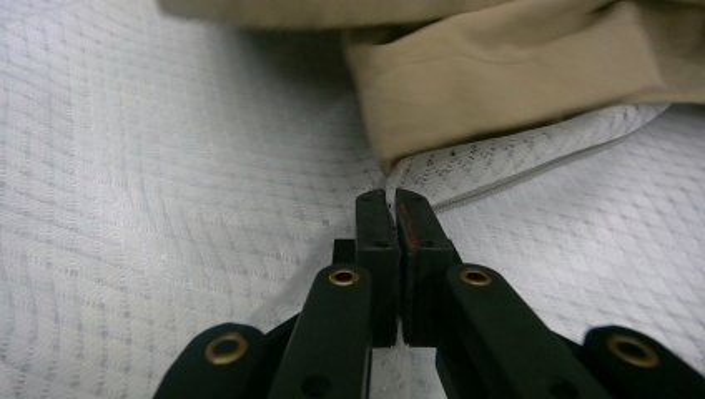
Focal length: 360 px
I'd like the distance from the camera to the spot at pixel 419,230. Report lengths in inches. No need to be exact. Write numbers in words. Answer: three inches
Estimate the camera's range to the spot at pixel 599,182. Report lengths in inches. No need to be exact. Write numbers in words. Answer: six inches
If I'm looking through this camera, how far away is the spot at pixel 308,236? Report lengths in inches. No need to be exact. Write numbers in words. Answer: five inches
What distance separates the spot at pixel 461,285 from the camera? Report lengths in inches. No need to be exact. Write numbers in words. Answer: three inches
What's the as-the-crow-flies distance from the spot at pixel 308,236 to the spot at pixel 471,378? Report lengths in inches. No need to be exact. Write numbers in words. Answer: three inches
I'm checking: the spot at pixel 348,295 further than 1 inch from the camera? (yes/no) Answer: yes
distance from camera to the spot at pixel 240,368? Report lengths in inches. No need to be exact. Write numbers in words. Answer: two inches
